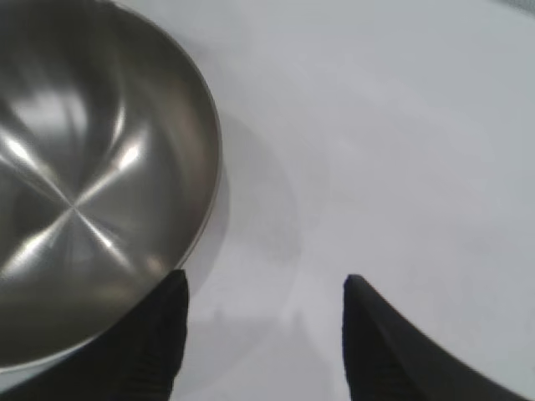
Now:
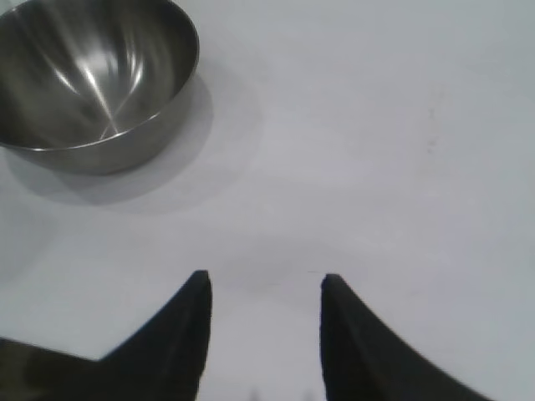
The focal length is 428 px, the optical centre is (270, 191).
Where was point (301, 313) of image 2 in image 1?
out of view
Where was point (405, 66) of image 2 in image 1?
[505, 213]
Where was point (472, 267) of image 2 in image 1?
out of view
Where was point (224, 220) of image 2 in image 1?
out of view
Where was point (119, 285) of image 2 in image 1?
out of view
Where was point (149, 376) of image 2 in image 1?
on the gripper
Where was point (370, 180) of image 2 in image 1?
out of view
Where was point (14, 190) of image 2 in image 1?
out of view
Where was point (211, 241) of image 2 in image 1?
out of view
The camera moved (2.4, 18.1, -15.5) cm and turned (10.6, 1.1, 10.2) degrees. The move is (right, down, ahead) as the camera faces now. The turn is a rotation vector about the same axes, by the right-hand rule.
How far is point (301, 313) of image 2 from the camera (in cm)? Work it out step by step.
Match in image 1: out of view, so can't triangulate
Depth ≈ 32.6 cm
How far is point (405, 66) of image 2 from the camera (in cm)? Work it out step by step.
Match in image 1: (505, 213)
Lens distortion: small
Without the rotation = (505, 213) rotated by (-10.6, -1.1, -10.2) degrees = (506, 251)
Parallax in y = 251 - 66 = 185 px
Pixels from centre = 251 - 191 = 60 px
Depth = (focal length * move down - pixels from centre * move ahead) / parallax = (428 * 18.1 - 60 * (-15.5)) / 185 = (7746.8 - (-930)) / 185 = 8676.8 / 185 = 46.9 cm
